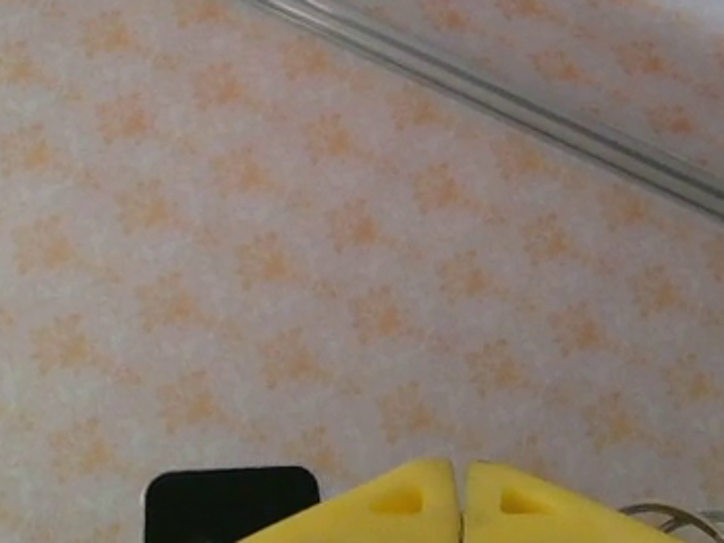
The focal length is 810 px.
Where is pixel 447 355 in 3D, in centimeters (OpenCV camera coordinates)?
(8.2, 8.0, 78.4)

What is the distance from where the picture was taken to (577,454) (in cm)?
76.9

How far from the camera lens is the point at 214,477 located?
0.208 metres

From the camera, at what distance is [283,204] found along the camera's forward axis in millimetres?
808

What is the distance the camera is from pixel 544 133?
823 millimetres

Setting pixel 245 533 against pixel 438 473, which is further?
pixel 245 533

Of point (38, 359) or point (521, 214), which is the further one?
point (521, 214)

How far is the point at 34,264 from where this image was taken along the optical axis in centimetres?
78.5

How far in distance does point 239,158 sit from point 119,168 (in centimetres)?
11.3

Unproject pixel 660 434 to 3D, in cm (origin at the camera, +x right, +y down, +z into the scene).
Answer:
(29.1, 15.9, 77.7)

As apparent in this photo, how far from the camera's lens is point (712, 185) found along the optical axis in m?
0.805

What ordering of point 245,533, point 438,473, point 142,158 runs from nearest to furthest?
point 438,473
point 245,533
point 142,158

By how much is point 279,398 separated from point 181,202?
21.0 centimetres

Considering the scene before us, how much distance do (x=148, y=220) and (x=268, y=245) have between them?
11.5 cm

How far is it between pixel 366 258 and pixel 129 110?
0.901 ft

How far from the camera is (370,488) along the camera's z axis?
0.085m

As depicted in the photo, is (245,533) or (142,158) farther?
(142,158)

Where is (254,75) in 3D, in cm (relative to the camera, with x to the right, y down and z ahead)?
(-10.9, -20.1, 83.5)

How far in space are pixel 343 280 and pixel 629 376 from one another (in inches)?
11.68

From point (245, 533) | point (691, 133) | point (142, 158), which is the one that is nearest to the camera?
point (245, 533)

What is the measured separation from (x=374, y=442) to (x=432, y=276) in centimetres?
16.5

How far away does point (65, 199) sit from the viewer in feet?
2.623

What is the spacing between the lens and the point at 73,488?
74.6cm
